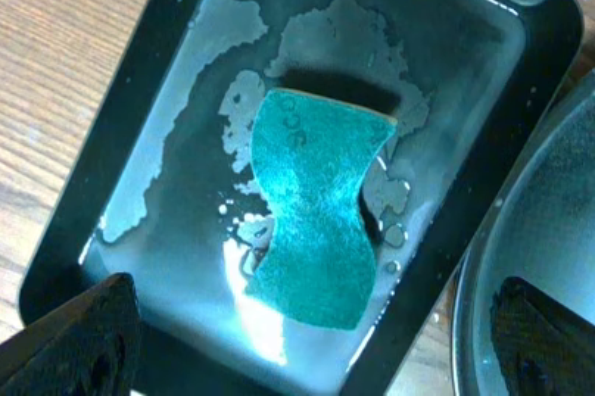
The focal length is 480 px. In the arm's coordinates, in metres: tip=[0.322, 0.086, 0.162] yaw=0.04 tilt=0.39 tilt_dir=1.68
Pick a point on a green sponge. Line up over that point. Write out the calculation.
Green sponge: pixel (320, 137)
Where the gripper would land: (323, 180)
Gap right in the image ≈ -0.002 m
Gap up in the image ≈ 0.021 m
Image right, in the arm's axes = (cos(yaw), sin(yaw)) = (cos(0.04), sin(0.04)) = (0.999, 0.040)
Image up, in the arm's axes = (-sin(yaw), cos(yaw)) = (-0.040, 0.999)
Move = gap right × image right + gap up × image up = -0.002 × (0.999, 0.040) + 0.021 × (-0.040, 0.999) = (-0.003, 0.021) m
New position = tip + move = (0.322, 0.086) + (-0.003, 0.021) = (0.319, 0.107) m
Length of the move = √((-0.003)² + 0.021²) = 0.021 m
Lined up before moving (within 0.02 m)? 0.021 ≥ 0.02, so no
